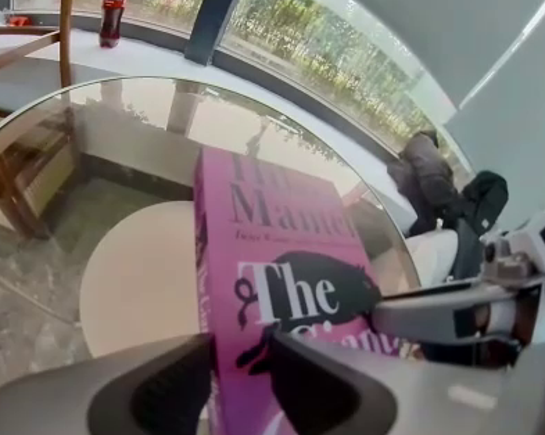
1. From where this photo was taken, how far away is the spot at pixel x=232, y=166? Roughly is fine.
15 cm
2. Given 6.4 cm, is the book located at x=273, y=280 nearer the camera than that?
No
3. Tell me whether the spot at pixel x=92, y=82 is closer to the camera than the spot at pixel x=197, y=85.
Yes
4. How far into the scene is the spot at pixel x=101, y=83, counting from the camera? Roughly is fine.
19 cm
